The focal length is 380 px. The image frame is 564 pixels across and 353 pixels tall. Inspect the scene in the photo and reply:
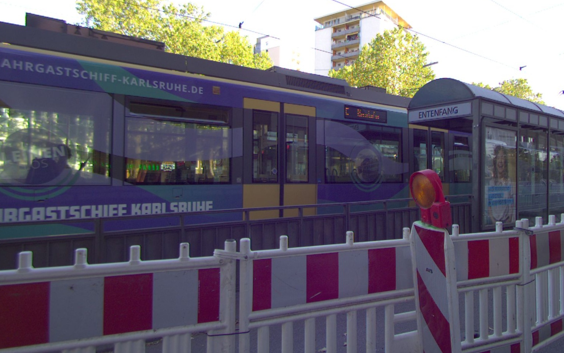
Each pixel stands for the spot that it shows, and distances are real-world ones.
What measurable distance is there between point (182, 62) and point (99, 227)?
2744 millimetres

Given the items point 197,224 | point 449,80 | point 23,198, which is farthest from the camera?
point 449,80

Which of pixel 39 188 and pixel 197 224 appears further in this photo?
pixel 197 224

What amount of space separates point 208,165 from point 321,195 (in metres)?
2.32

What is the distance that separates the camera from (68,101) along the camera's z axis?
533 centimetres

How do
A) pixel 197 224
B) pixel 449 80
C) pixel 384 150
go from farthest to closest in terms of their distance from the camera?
pixel 384 150, pixel 449 80, pixel 197 224

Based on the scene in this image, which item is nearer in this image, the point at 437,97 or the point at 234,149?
the point at 234,149

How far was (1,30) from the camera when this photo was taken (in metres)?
5.18

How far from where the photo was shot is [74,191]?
5.32 metres

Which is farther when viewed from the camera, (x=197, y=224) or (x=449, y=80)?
(x=449, y=80)

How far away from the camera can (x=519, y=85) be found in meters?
62.1

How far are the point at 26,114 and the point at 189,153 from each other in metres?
2.10

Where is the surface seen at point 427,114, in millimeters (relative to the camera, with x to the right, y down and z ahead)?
(2901, -1179, 7207)

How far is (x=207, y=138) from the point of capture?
6.24m

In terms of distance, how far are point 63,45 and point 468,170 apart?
6.61m

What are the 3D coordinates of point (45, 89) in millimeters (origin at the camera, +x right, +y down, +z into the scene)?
(-3056, -1087, 5184)

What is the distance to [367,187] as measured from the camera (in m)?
8.01

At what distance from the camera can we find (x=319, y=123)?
24.3 feet

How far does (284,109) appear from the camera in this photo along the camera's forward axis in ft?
22.8

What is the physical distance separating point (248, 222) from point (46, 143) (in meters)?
3.08

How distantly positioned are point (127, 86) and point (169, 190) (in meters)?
1.56

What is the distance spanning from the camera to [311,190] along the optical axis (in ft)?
23.8

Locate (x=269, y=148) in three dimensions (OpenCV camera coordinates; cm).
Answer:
(-21, -50, 686)
